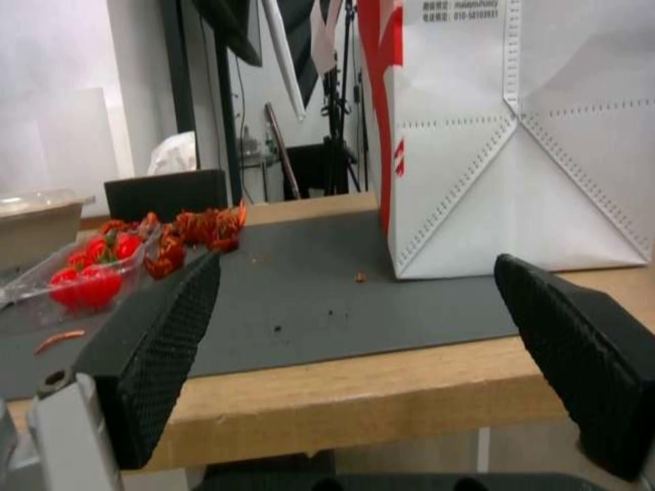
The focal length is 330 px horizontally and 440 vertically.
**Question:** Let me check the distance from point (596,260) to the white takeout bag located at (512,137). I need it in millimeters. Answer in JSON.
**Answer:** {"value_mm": 101}

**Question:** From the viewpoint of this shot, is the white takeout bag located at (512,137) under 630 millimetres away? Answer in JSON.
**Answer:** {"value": true}

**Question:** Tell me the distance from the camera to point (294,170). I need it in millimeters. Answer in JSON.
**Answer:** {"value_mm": 2901}

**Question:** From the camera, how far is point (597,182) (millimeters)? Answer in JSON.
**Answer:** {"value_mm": 254}

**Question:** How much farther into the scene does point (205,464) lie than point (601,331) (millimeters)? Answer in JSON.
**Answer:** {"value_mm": 93}

